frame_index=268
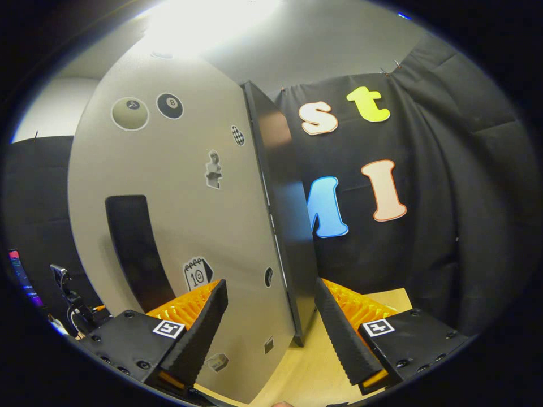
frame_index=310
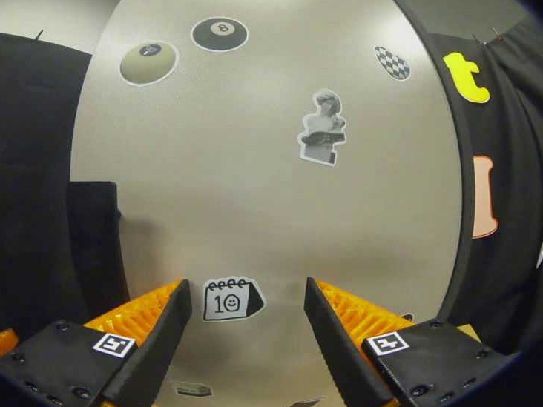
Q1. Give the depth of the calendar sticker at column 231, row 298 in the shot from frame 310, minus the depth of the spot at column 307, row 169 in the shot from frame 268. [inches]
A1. -26.3 inches

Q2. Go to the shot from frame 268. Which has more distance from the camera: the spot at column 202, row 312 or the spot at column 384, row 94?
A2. the spot at column 384, row 94

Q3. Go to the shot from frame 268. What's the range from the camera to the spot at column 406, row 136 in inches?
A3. ~25.2 inches

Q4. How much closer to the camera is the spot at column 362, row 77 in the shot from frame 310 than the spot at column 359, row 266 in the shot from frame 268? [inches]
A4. 21.5 inches

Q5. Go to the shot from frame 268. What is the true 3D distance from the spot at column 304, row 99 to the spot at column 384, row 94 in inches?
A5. ~18.1 inches

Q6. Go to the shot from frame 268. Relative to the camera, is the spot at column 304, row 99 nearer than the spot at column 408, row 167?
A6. no

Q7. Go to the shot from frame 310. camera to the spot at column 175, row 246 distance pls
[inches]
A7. ~5.5 inches

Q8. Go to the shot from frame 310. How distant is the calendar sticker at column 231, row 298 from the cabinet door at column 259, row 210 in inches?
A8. ~2.8 inches

